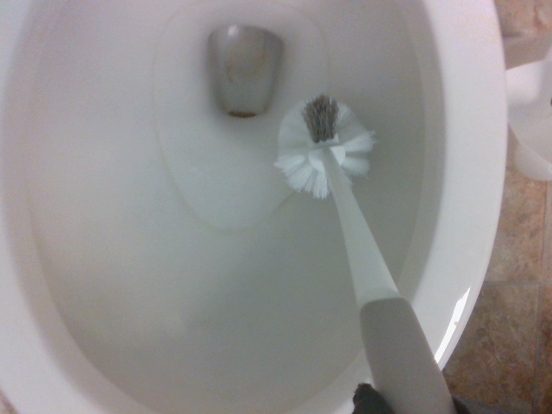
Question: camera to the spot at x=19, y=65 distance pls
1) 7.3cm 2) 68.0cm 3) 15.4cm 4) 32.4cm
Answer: 4) 32.4cm

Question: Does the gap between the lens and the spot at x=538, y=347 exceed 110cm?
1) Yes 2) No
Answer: 2) No

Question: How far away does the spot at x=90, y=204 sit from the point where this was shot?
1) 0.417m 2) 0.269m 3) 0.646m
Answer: 1) 0.417m

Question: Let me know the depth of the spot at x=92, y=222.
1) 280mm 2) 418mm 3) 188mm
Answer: 2) 418mm

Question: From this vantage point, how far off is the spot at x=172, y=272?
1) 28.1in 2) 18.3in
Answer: 2) 18.3in

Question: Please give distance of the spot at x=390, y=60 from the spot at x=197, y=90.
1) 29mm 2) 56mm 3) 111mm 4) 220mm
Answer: 4) 220mm

